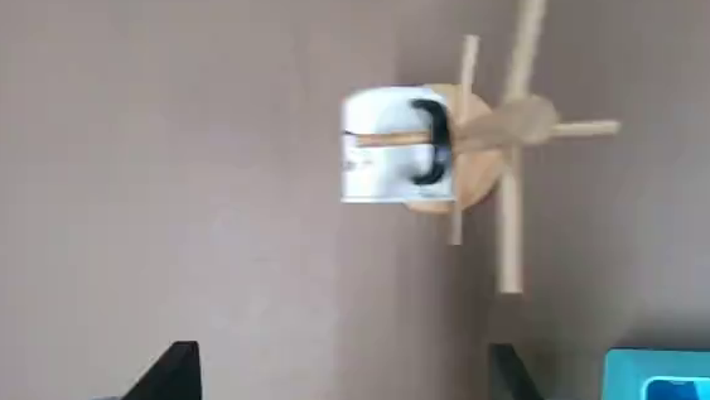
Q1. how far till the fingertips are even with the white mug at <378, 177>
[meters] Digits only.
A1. 0.201

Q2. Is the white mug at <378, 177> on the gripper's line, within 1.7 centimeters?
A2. nope

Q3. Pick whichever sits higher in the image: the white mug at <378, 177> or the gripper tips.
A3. the white mug at <378, 177>

